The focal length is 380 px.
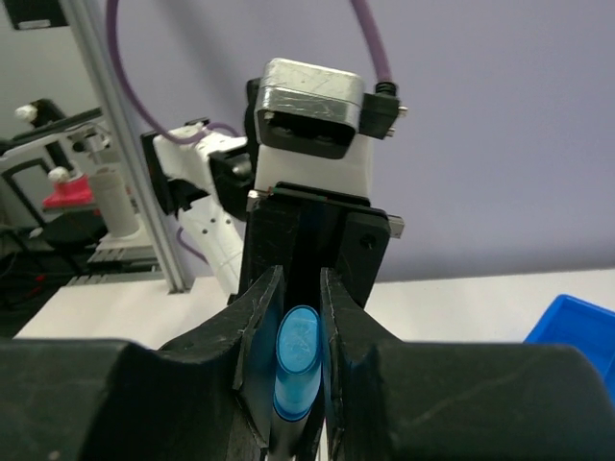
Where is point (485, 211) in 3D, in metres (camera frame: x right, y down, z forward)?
(0.337, -0.032, 0.746)

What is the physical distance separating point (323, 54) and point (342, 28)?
4.9 cm

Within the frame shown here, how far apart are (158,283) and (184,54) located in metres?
0.494

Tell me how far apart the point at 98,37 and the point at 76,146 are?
34.8 centimetres

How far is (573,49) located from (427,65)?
0.233m

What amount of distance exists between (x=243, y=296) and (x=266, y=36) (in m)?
0.600

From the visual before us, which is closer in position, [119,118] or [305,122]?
[305,122]

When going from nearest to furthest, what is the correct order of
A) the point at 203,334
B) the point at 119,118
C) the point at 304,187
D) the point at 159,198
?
1. the point at 203,334
2. the point at 304,187
3. the point at 159,198
4. the point at 119,118

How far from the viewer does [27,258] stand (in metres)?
2.697

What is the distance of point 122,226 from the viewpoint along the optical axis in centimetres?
106.7

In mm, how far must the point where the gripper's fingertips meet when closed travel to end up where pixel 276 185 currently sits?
53

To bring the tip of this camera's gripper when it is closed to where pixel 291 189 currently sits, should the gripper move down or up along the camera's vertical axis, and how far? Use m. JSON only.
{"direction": "up", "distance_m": 0.038}

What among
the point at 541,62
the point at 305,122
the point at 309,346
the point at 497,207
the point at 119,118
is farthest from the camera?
the point at 497,207

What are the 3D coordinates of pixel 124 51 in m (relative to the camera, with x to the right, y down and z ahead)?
(-0.320, -0.295, 0.624)

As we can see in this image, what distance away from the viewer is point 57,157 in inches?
52.20

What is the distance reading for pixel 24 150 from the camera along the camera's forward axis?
2.434ft

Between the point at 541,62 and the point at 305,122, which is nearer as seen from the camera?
the point at 305,122

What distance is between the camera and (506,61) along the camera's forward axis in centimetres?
60.7

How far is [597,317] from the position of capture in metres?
0.554

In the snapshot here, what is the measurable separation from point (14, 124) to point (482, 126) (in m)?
2.451

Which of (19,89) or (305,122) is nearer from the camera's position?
(305,122)

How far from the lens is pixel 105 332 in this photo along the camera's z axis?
2.393 ft

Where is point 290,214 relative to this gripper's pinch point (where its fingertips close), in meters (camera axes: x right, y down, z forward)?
(-0.005, -0.025, 0.018)

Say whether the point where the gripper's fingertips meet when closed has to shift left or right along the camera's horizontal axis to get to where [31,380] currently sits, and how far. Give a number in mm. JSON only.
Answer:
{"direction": "left", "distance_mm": 18}

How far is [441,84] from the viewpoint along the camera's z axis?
0.627 m

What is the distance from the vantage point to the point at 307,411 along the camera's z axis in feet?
0.445

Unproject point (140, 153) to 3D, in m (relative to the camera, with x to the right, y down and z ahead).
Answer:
(-0.326, -0.139, 0.698)
